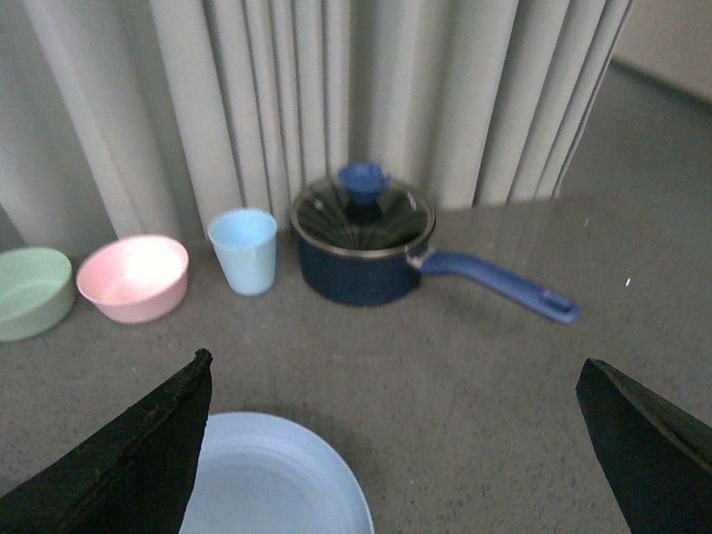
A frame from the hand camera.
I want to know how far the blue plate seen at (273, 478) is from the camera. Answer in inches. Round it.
14
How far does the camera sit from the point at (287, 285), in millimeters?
557
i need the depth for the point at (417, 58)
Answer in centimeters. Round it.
54
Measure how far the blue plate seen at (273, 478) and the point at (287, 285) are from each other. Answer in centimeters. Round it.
25
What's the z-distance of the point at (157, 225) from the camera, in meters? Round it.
0.59
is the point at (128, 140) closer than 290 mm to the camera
nope
